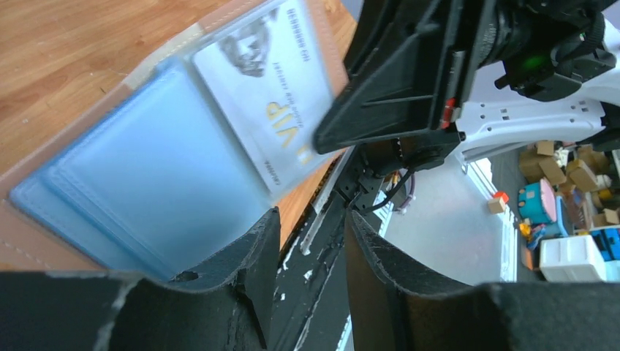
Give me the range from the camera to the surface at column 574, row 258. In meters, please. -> approximately 3.051 meters
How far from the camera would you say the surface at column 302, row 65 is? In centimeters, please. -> approximately 15.4 centimeters
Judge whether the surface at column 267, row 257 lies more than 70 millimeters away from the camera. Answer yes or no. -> yes
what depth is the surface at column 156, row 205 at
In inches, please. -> approximately 5.1 inches
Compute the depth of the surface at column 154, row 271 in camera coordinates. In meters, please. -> approximately 0.135 meters
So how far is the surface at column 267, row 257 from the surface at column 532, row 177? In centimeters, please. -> approximately 473.2 centimeters
